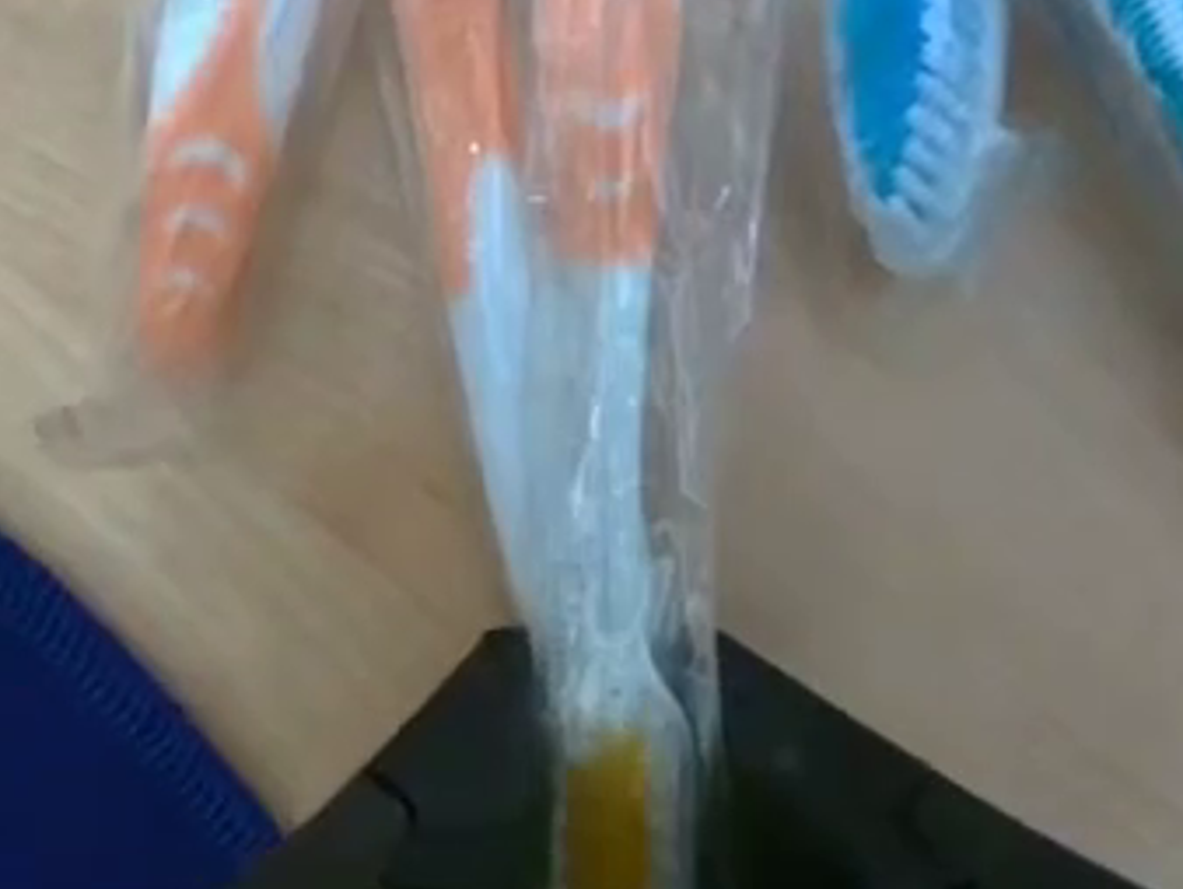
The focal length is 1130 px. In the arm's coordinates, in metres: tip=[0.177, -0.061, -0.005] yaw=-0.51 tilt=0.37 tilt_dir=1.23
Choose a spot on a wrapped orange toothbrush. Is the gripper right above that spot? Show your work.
Wrapped orange toothbrush: pixel (579, 390)
Going straight down, the gripper lands at: (597, 672)
Gap right in the picture: about -0.002 m
Gap up in the picture: about 0.026 m
Picture right, in the arm's axes = (cos(yaw), sin(yaw)) = (cos(-0.51), sin(-0.51)) = (0.873, -0.488)
Picture up, in the arm's axes = (-sin(yaw), cos(yaw)) = (0.488, 0.873)
Move = gap right * picture right + gap up * picture up = -0.002 * (0.873, -0.488) + 0.026 * (0.488, 0.873) = (0.011, 0.024) m
New position = tip + move = (0.177, -0.061) + (0.011, 0.024) = (0.188, -0.037) m
Distance to move = sqrt(0.011^2 + 0.024^2) = 0.026 m
Lined up (within 0.02 m)? 0.026 >= 0.02, so no
